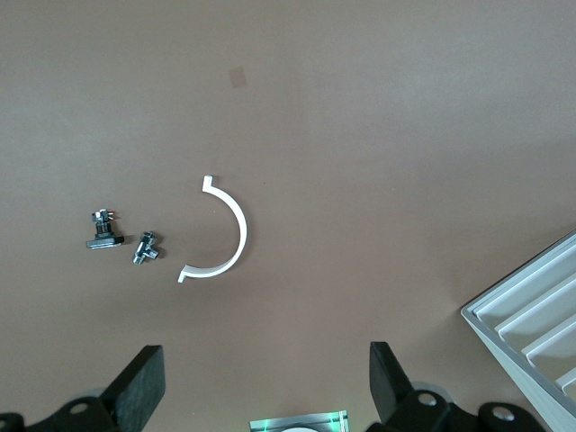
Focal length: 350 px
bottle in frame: N
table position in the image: (265,382)
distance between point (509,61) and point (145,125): 596 millimetres
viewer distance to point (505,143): 572 millimetres
